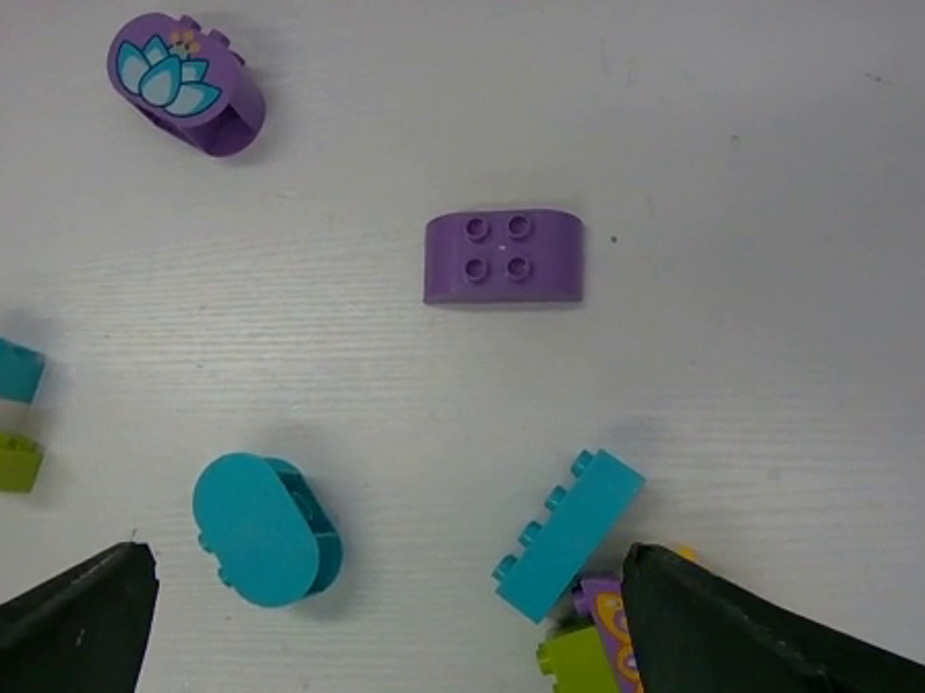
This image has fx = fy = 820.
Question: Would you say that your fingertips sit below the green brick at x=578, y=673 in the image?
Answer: No.

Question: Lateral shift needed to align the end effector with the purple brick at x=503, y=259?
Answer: Right 4.4 cm.

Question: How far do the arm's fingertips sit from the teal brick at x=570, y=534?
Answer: 15.0 cm.

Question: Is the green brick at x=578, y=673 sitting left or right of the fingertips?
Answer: Right.

